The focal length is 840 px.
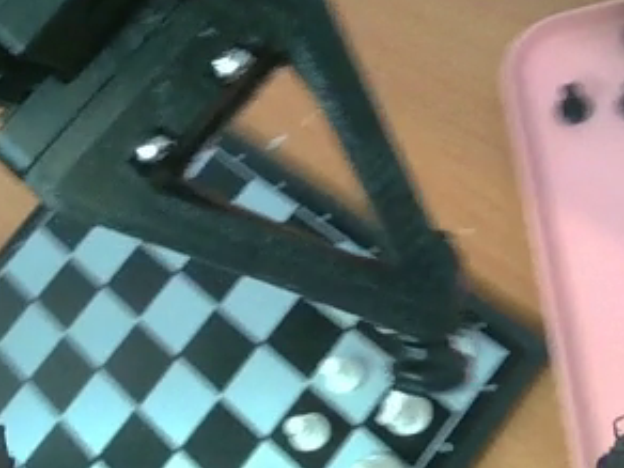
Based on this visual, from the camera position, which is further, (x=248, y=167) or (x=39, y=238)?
(x=39, y=238)

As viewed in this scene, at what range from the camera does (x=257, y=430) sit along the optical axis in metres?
0.393

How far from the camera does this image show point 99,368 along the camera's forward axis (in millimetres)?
436

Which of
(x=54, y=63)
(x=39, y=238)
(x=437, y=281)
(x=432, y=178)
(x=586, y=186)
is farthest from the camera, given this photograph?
(x=39, y=238)

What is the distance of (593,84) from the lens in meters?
0.413

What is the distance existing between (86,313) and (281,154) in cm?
13.5

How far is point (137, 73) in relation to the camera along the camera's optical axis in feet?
0.477

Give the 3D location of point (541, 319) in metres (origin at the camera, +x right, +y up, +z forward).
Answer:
(0.104, -0.038, 0.384)

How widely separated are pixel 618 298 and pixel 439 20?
0.183 metres

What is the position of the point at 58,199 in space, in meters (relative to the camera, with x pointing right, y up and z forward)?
(-0.045, 0.006, 0.149)

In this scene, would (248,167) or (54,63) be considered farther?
(248,167)

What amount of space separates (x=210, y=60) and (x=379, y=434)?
26.0 cm

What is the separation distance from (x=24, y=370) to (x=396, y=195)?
1.134 feet

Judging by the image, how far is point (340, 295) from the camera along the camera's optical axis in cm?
16.5

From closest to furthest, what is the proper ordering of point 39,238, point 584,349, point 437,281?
point 437,281
point 584,349
point 39,238

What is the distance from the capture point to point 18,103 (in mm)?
156

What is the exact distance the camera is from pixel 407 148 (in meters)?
0.439

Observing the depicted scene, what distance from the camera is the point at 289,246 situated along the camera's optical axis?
16.1 cm

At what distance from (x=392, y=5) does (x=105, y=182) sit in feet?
1.174

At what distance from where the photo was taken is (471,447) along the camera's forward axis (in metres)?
0.360

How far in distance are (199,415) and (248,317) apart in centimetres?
5.2

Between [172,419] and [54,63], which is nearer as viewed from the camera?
[54,63]

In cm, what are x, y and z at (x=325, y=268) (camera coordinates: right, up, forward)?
(0.3, -0.6, 16.3)
